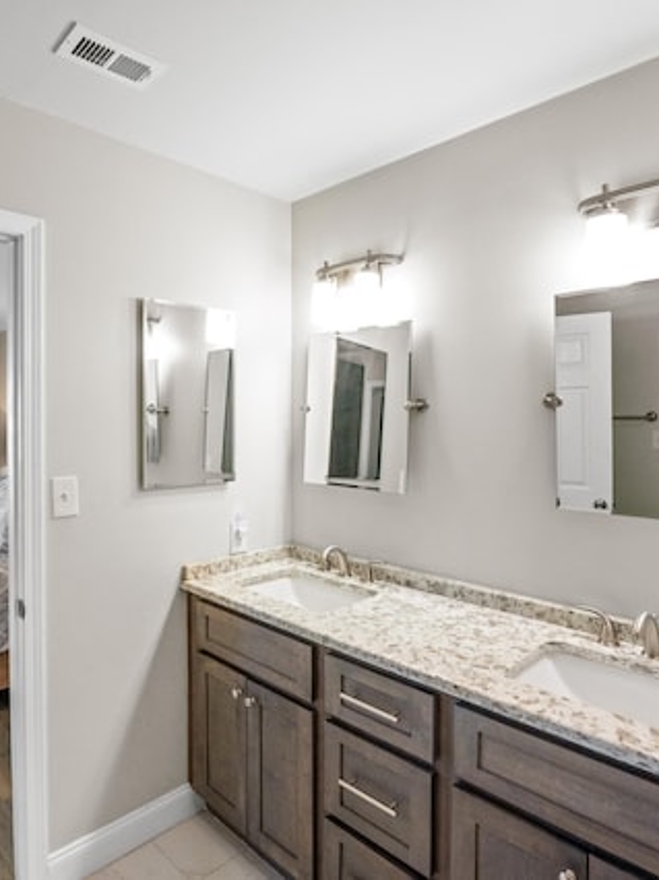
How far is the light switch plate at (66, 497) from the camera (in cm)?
190.4
